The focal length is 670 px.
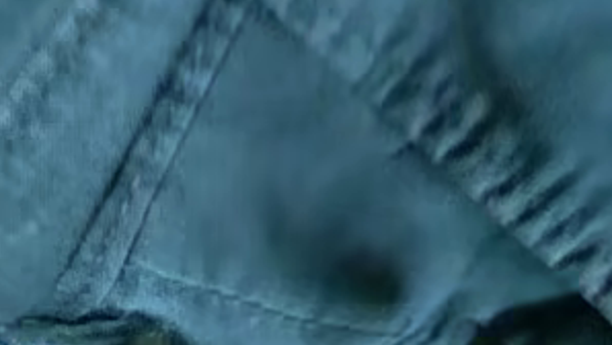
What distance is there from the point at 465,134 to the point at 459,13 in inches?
0.92

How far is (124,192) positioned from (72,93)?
20 millimetres

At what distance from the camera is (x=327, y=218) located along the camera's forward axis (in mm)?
128

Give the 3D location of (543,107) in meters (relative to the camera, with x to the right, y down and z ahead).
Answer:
(0.046, -0.013, 0.127)

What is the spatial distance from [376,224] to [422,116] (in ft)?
0.08

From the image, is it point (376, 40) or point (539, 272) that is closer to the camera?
point (376, 40)

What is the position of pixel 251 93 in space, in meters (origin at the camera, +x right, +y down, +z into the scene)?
(-0.009, -0.014, 0.116)

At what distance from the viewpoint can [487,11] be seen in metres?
0.12

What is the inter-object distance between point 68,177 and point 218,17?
0.124 feet

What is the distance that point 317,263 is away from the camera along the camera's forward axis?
130 mm

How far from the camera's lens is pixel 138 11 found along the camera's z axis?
107 millimetres

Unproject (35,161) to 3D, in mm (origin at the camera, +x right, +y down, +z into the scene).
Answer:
(-45, -2, 113)

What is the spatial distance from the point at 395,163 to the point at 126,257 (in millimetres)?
52

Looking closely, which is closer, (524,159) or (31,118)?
(31,118)

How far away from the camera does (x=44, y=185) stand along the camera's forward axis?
0.377 feet

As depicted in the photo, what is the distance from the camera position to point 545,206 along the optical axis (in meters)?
0.14

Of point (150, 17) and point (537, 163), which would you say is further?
point (537, 163)

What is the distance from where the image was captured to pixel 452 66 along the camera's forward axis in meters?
0.12

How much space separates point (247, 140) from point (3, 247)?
0.149ft

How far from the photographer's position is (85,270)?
122 millimetres

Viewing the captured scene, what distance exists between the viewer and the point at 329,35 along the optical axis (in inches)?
4.46
